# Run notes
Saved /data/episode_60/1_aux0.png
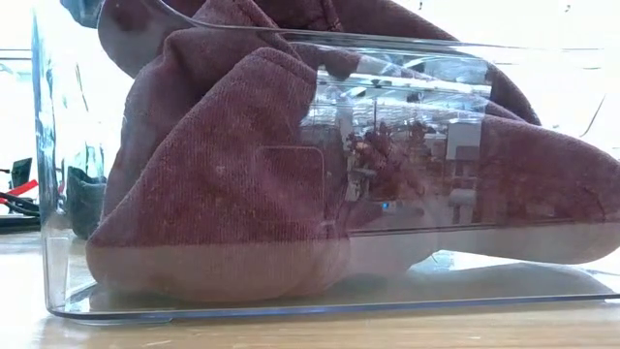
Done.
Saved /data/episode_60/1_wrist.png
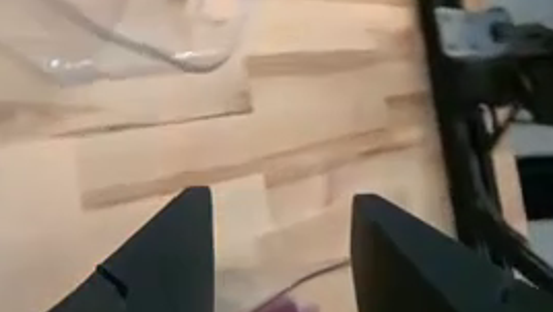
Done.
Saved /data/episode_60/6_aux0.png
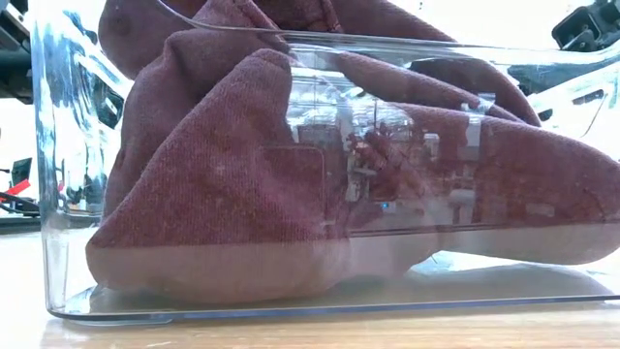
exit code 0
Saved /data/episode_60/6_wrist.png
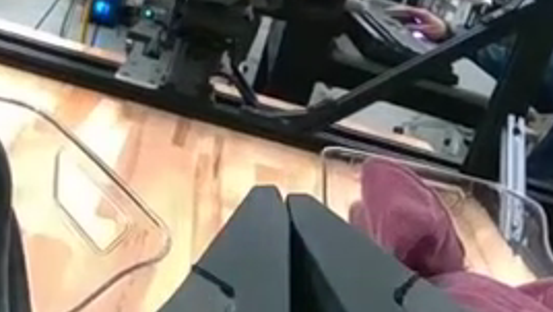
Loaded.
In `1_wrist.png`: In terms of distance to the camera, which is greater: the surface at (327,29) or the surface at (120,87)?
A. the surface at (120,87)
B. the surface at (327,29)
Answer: B
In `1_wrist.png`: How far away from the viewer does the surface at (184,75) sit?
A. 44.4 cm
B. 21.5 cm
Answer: A
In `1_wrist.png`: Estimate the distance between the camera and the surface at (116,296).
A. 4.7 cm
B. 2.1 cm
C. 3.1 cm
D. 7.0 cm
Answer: D
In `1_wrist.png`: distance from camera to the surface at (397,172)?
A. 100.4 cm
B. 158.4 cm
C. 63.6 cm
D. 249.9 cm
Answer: C
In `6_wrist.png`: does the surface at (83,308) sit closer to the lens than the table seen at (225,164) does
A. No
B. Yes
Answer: B
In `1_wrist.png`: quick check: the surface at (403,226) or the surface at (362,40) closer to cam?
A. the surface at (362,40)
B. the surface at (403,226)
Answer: B
